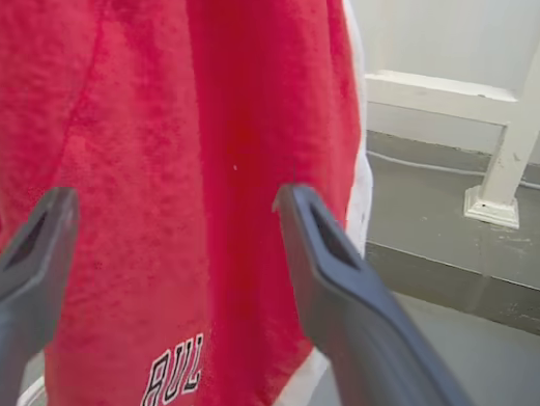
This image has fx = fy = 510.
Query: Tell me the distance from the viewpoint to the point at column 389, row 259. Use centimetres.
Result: 75.3 centimetres
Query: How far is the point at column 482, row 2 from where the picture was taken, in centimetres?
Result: 89.0 centimetres
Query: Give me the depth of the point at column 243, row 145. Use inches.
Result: 6.5 inches
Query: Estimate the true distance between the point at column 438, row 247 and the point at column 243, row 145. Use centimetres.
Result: 63.9 centimetres
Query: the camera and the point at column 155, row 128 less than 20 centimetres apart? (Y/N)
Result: Y
